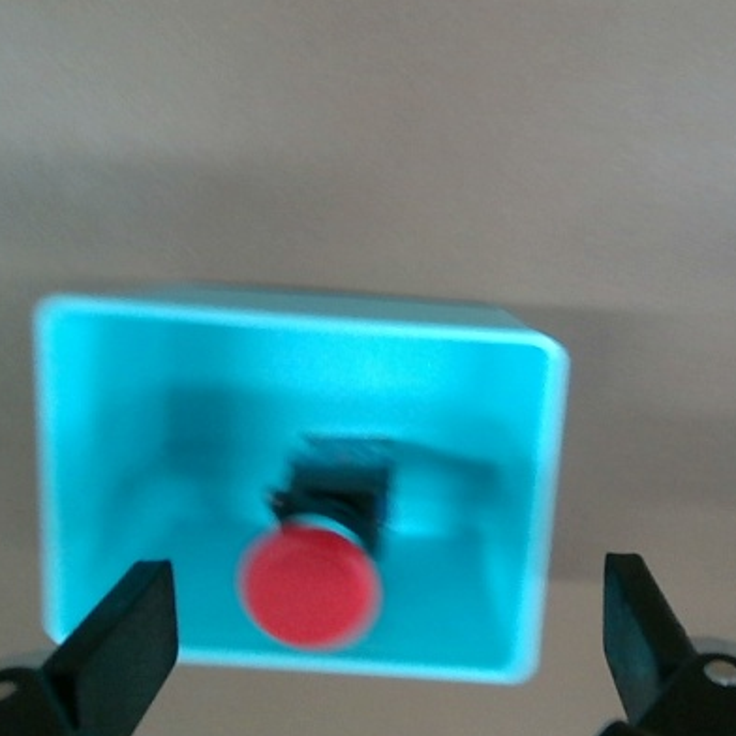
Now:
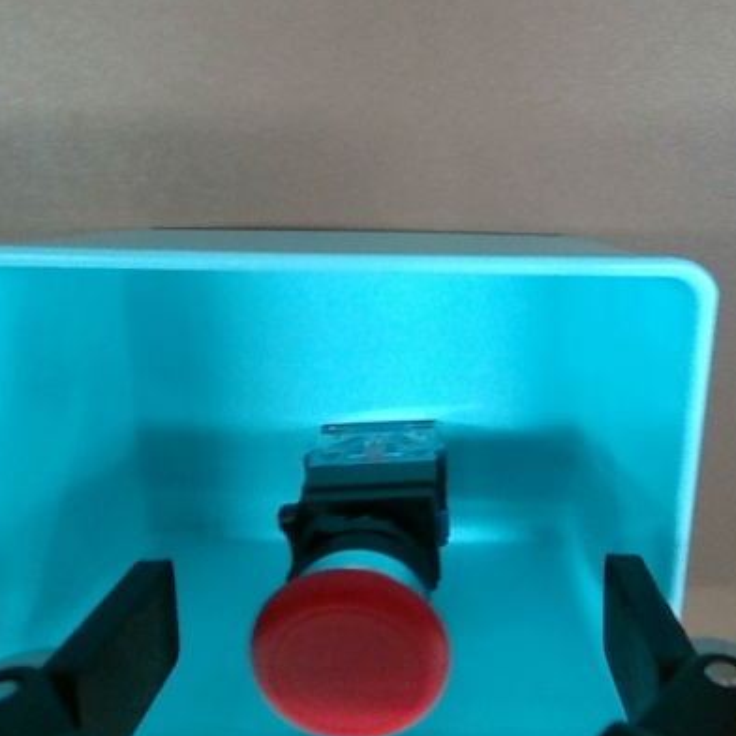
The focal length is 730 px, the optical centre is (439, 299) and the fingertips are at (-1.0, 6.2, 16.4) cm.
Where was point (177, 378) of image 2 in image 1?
[205, 397]
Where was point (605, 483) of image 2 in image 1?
[504, 494]
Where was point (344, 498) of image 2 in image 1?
[316, 487]
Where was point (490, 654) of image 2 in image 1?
[415, 610]
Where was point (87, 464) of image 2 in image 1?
[138, 457]
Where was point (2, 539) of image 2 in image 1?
[79, 504]
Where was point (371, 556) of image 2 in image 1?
[329, 524]
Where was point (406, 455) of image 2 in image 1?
[364, 462]
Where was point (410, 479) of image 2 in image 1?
[365, 479]
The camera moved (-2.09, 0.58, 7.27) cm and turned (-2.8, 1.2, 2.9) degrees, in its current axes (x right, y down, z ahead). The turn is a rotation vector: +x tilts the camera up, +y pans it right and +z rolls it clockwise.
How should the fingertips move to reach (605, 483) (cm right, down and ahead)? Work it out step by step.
Same point in image 1: (504, 494)
Lens distortion: small
Without the rotation = (504, 494) rotated by (2.8, -1.2, -2.9) degrees = (497, 453)
Parallax in x = 497 - 605 = -108 px
Pixels from centre = 497 - 439 = 58 px
Depth = (focal length * move right - pixels from centre * move ahead) / parallax = (730 * (-2.09) - 58 * 7.27) / (-108) = (-1525.7 - 421.66) / (-108) = -1947.36 / (-108) = 18.0 cm
Right of the camera = (x - centre x) * depth / focal length = (605 - 439) * 18.0 / 730 = 4.1 cm
Down from the camera = (y - centre y) * depth / focal length = (483 - 299) * 18.0 / 730 = 4.5 cm
From the fingertips = (right, down, depth) - fingertips = (4.1, 4.5, 18.0) - (-1.0, 6.2, 16.4) = (5.1, -1.7, 1.6) cm
If I closed now, would that point be between the fingertips? no
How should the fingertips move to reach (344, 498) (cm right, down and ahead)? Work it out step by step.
Same point in image 1: (316, 487)
Lens distortion: small
Without the rotation = (316, 487) rotated by (2.8, -1.2, -2.9) degrees = (310, 456)
Parallax in y = 456 - 498 = -42 px
Pixels from centre = 456 - 299 = 157 px
Depth = (focal length * move down - pixels from centre * move ahead) / parallax = (730 * 0.58 - 157 * 7.27) / (-42) = (423.4 - 1141.39) / (-42) = -717.99 / (-42) = 17.1 cm
Right of the camera = (x - centre x) * depth / focal length = (344 - 439) * 17.1 / 730 = -2.2 cm
Down from the camera = (y - centre y) * depth / focal length = (498 - 299) * 17.1 / 730 = 4.7 cm
From the fingertips = (right, down, depth) - fingertips = (-2.2, 4.7, 17.1) - (-1.0, 6.2, 16.4) = (-1.2, -1.5, 0.7) cm
If I closed now, would that point be between the fingertips? maybe
